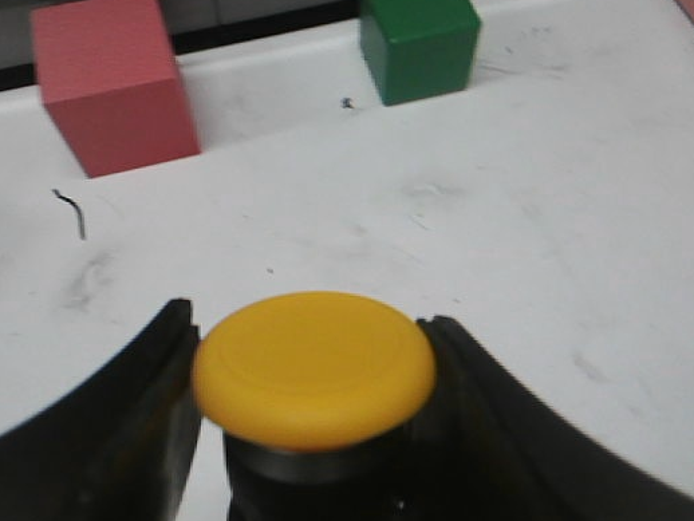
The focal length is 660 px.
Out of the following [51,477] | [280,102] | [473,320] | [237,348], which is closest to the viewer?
[51,477]

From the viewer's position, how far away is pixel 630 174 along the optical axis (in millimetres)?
338

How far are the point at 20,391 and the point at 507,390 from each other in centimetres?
25.0

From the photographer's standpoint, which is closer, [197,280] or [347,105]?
[197,280]

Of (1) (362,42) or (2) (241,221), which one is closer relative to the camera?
(2) (241,221)

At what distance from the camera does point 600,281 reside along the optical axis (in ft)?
1.021

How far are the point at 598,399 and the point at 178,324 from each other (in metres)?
0.226

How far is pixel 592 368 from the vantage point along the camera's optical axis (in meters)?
0.292

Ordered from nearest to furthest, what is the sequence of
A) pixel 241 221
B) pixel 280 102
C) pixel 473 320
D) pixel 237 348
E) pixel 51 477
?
pixel 51 477 < pixel 237 348 < pixel 473 320 < pixel 241 221 < pixel 280 102

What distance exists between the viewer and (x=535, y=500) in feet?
0.239

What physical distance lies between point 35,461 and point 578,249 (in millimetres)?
288

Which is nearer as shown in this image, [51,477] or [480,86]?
[51,477]

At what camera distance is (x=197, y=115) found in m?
0.350

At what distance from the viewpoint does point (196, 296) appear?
0.303 m

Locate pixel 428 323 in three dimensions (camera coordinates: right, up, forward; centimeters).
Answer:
(1.4, -1.1, 11.7)

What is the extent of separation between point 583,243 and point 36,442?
288 millimetres

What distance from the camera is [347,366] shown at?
9.9 centimetres

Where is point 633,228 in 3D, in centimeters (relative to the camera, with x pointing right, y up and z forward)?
(13.7, 1.6, 32.4)

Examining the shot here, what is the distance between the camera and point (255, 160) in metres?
0.338

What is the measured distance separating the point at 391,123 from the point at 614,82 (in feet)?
0.414

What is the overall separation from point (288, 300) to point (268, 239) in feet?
0.669

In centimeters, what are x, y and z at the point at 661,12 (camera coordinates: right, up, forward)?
(18.4, 14.6, 38.7)

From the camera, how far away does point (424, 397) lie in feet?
0.330
